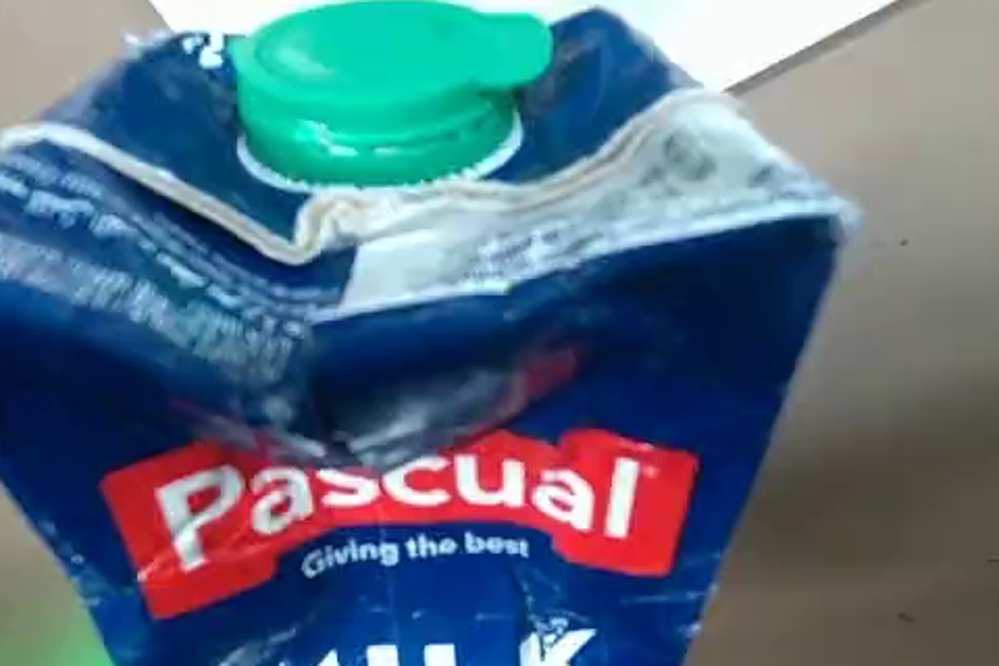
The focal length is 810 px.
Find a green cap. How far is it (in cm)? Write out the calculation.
Location: (365, 92)
Edge pixels: (238, 92), (510, 92)
Size in pixels = 510 - 238 = 272 px
True size ≈ 2.8 cm
Depth = focal length · true size / size in pixels = 810 · 2.8 / 272 = 8.3 cm
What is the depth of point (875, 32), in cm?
27.3
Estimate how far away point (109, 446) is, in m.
0.066
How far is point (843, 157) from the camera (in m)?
0.297
